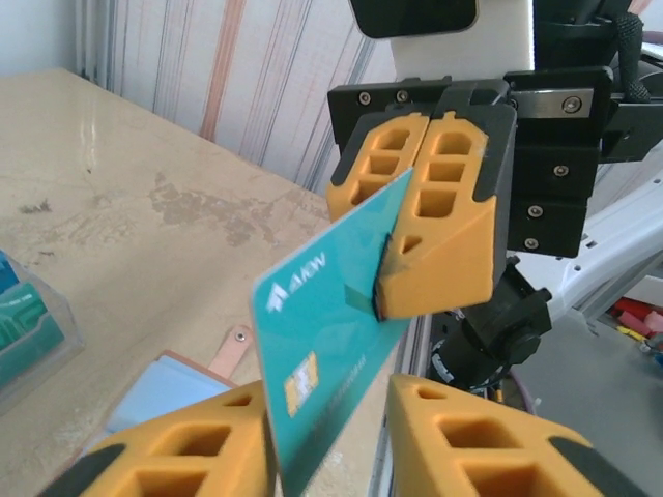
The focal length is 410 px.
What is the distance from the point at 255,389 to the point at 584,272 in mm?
382

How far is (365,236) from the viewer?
9.6cm

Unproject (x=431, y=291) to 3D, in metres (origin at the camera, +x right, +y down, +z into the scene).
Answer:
(0.029, 0.013, 0.112)

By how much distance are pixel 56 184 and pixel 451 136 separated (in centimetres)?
51.2

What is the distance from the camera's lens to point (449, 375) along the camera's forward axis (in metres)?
0.45

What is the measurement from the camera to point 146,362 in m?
0.35

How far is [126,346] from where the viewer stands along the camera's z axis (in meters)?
0.36

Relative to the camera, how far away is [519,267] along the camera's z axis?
39.7 centimetres

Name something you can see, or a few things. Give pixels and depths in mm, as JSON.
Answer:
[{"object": "card", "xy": [321, 342], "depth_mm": 83}]

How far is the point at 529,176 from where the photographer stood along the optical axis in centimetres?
15.2

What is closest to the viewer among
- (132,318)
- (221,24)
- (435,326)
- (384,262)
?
(384,262)

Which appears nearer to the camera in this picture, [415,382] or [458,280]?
[415,382]

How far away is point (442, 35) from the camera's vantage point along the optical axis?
14.1cm

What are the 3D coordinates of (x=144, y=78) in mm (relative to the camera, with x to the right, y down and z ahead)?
(-347, -318, 759)

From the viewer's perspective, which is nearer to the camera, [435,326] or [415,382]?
[415,382]

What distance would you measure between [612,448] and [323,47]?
68.5 centimetres

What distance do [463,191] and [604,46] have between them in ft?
0.48

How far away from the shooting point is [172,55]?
2.370 ft
